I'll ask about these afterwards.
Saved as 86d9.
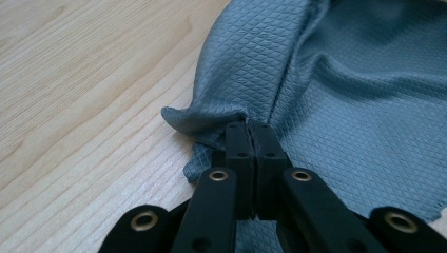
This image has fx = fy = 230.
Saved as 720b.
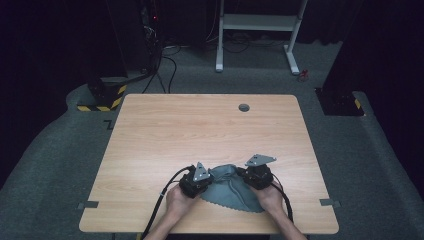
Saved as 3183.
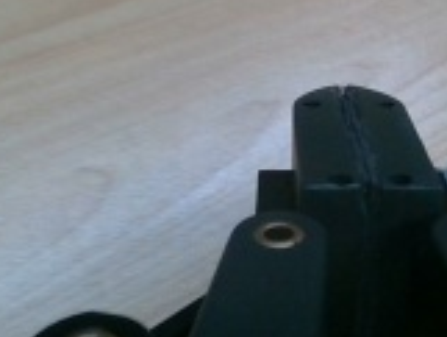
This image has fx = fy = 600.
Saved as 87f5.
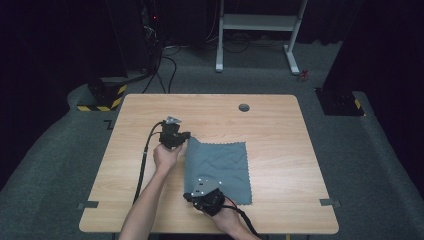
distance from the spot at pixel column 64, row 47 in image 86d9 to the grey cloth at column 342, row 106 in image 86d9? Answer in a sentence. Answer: distance from the spot at pixel column 64, row 47 in image 86d9 to the grey cloth at column 342, row 106 in image 86d9 is roughly 0.187m
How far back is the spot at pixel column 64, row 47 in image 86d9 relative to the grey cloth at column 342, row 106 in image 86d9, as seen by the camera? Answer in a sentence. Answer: Subtracting the depth of the grey cloth at column 342, row 106 in image 86d9 from that of the spot at pixel column 64, row 47 in image 86d9 gives 0.048m.
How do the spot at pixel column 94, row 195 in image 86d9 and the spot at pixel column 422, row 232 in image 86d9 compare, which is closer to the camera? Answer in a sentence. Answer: The nearer to the camera, of the spot at pixel column 94, row 195 in image 86d9 and the spot at pixel column 422, row 232 in image 86d9, is the spot at pixel column 422, row 232 in image 86d9.
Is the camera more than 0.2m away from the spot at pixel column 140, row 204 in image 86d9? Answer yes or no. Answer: no
